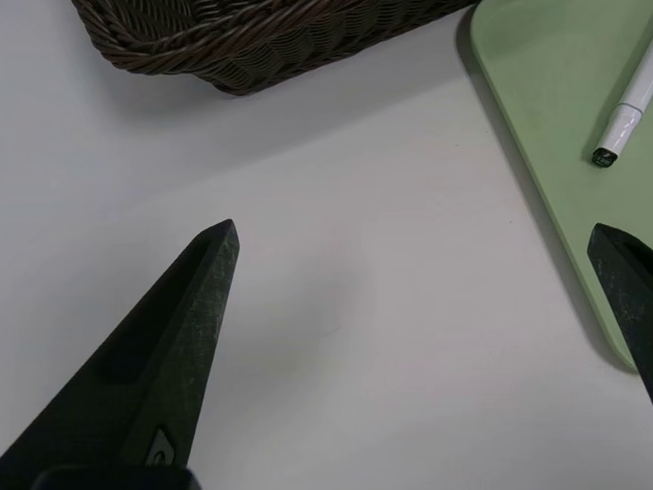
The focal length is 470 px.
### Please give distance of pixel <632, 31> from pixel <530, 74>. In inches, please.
About 2.9 inches.

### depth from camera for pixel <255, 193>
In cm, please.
About 32.0 centimeters.

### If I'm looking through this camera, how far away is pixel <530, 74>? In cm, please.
About 30.1 centimeters.

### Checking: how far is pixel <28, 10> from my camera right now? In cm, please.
About 39.3 centimeters.

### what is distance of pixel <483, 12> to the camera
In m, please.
About 0.310 meters.

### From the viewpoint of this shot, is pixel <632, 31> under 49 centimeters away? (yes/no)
Yes.

